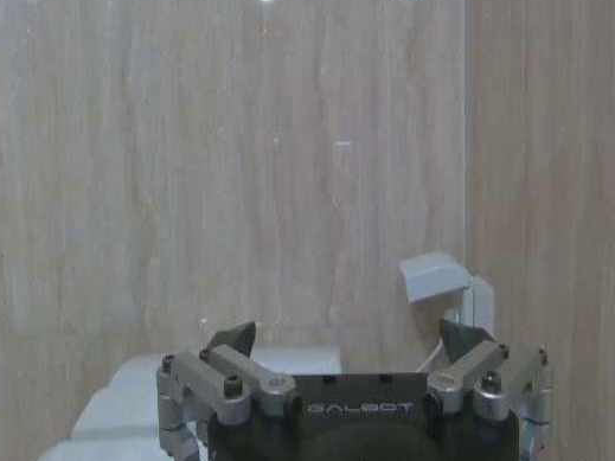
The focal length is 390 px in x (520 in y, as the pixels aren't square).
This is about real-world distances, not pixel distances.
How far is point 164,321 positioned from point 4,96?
0.464m

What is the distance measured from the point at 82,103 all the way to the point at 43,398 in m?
0.459

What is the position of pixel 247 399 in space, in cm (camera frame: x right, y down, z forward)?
(-2.0, 4.2, 13.2)

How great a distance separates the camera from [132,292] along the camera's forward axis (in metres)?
0.807

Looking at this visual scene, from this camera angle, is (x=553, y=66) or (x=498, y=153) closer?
(x=553, y=66)

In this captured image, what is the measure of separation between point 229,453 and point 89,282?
80.8cm

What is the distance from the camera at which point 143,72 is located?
77.5cm

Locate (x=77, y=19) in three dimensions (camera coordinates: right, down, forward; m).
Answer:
(-0.450, -0.312, 0.783)

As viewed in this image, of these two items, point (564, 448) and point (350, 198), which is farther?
point (350, 198)

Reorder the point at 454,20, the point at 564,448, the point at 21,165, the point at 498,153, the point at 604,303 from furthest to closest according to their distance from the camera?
the point at 21,165, the point at 454,20, the point at 498,153, the point at 564,448, the point at 604,303

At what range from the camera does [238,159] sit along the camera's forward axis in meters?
0.769

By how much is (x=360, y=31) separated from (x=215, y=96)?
0.979 feet

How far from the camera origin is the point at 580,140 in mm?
394

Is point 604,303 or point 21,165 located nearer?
point 604,303

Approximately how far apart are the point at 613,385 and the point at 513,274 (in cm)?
20.9

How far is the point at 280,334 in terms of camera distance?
30.97 inches

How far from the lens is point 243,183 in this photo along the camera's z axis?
2.531ft

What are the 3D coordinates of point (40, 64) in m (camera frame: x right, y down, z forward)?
(-0.527, -0.248, 0.797)

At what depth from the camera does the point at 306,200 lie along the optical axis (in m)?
0.763

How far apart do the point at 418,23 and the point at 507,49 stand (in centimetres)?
20.7

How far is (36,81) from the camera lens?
2.626 feet

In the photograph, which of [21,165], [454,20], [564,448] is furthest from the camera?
[21,165]

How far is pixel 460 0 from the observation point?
0.714 m
